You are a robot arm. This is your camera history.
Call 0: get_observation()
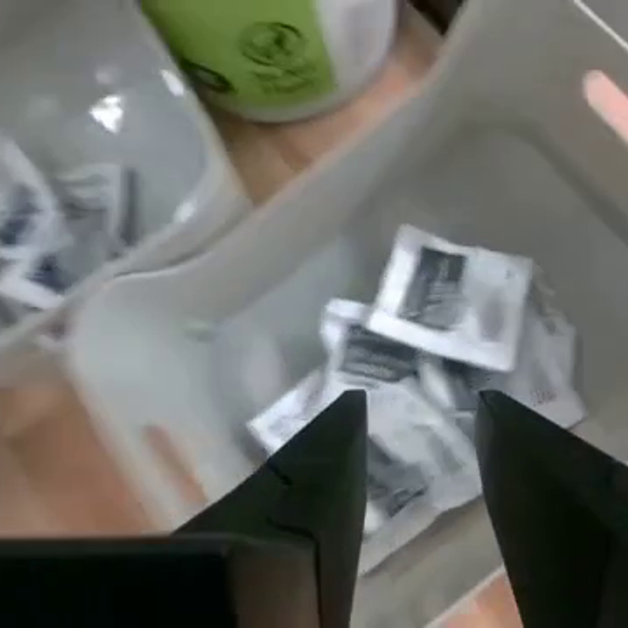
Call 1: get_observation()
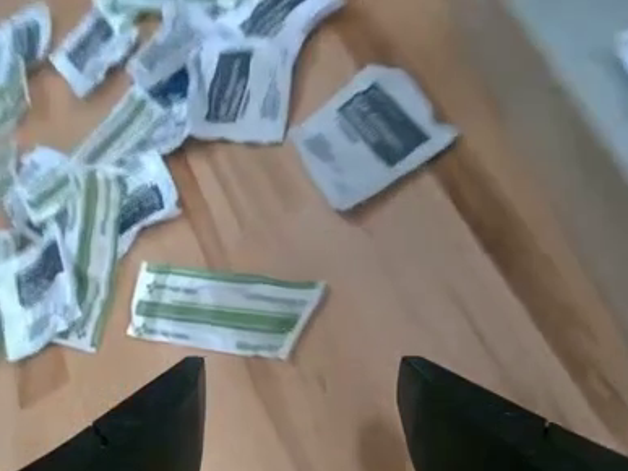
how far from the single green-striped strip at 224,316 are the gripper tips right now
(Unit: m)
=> 0.110 metres
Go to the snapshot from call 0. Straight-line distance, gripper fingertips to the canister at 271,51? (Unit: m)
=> 0.166 metres
